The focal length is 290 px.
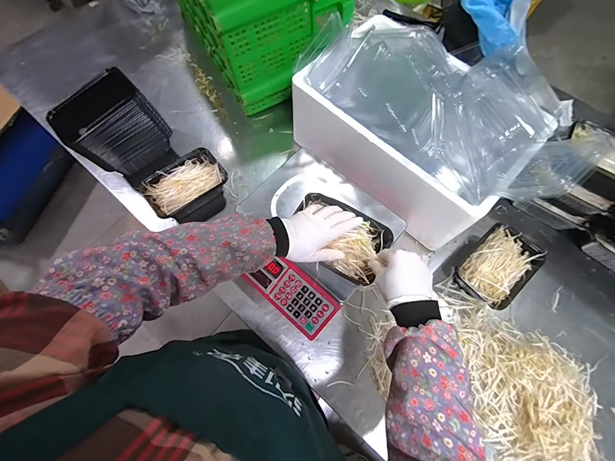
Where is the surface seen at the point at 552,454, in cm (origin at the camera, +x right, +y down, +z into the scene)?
(44.0, 40.4, 52.0)

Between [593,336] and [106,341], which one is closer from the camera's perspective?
[106,341]

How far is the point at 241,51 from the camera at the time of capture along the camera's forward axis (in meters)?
0.65

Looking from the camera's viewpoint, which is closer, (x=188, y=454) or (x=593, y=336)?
(x=188, y=454)

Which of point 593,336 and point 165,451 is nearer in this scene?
point 165,451

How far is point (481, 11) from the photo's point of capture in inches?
23.08

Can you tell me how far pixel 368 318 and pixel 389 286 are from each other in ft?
0.82

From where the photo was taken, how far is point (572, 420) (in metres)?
0.51

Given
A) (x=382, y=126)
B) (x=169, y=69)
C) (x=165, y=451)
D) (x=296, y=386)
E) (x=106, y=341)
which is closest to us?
(x=165, y=451)

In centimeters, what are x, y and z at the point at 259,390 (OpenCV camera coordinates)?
(-5.4, 18.2, 33.0)

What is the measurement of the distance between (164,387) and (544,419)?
2.147ft

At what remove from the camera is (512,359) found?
578 mm

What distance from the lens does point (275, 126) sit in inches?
33.16

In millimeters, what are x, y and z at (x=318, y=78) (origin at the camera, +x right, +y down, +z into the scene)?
(25, -358, 680)

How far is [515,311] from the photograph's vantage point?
2.149 feet

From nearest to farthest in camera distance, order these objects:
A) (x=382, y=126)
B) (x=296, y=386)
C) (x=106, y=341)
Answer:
(x=106, y=341)
(x=296, y=386)
(x=382, y=126)

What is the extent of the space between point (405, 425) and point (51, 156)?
6.173ft

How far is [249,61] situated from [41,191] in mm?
1482

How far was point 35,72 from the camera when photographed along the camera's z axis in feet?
2.86

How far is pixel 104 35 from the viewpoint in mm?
961

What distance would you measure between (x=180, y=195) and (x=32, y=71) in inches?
27.53

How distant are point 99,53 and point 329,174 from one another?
0.88 meters

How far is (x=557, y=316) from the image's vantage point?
2.127 ft
